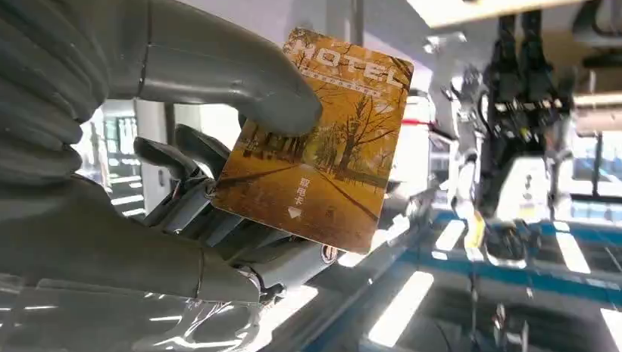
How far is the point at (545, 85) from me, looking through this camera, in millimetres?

about 1831 millimetres

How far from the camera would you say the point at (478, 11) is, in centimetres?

about 44.9 centimetres

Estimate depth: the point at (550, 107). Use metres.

about 1.834 metres

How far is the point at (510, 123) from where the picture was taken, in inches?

about 72.6 inches

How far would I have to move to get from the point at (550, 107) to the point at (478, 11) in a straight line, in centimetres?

about 178.2 centimetres

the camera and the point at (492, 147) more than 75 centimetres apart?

yes

